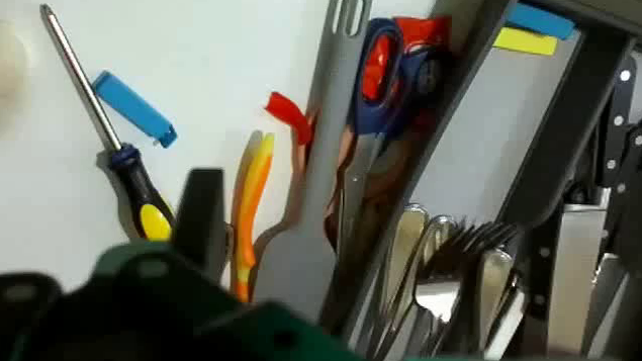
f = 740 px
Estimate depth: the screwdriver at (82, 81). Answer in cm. 45.2
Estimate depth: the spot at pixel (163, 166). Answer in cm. 49.4
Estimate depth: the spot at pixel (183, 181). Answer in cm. 50.1
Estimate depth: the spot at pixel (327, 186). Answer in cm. 52.1
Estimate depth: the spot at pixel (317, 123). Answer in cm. 50.6
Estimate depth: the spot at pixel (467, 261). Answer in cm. 57.3
